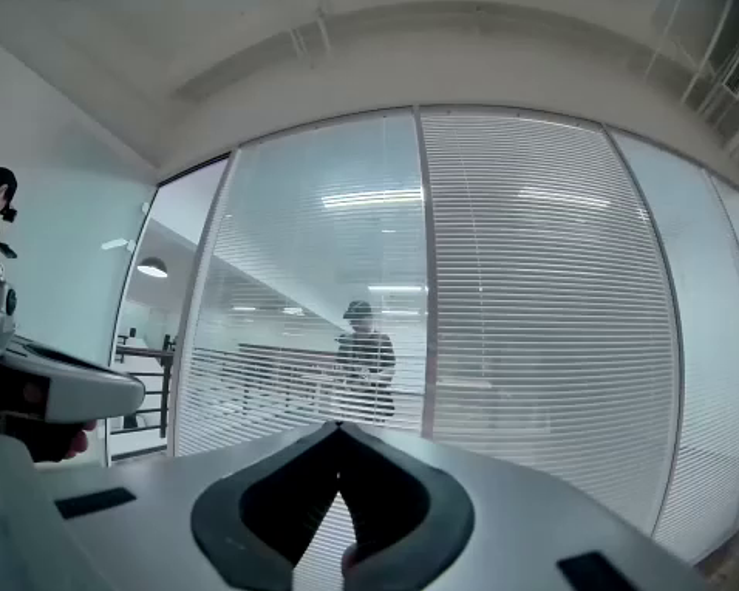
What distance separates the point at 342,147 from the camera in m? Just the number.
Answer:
0.877
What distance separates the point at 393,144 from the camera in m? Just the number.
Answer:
0.829
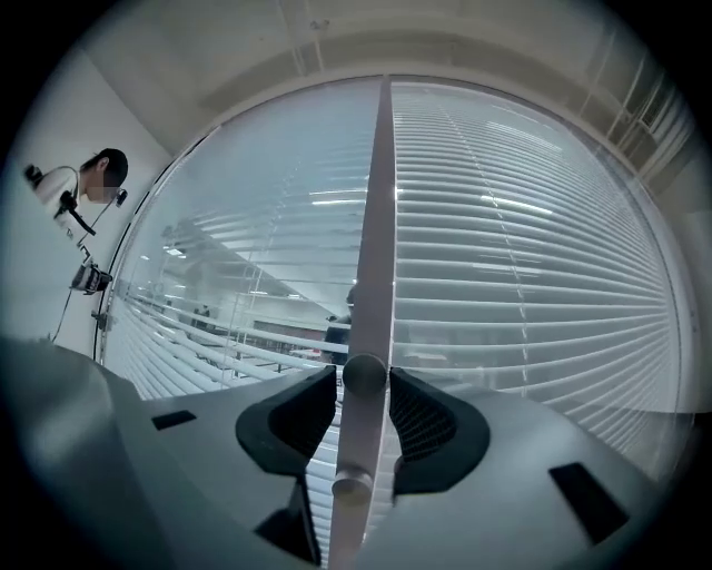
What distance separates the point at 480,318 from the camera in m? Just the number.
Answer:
0.123
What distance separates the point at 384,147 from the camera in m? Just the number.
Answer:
0.202
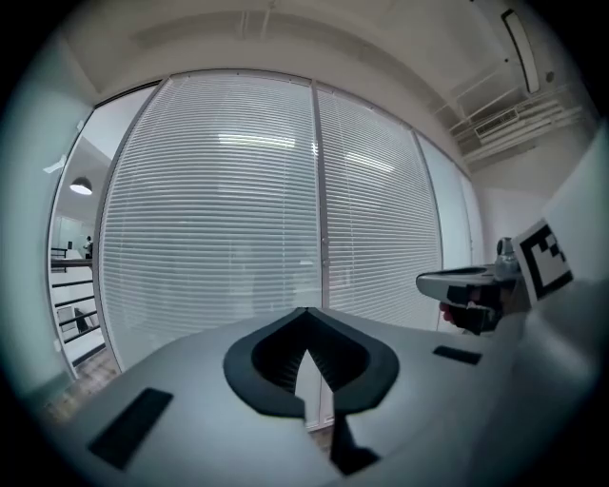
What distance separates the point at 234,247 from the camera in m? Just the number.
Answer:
0.492
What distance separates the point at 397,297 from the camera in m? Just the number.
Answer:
0.700
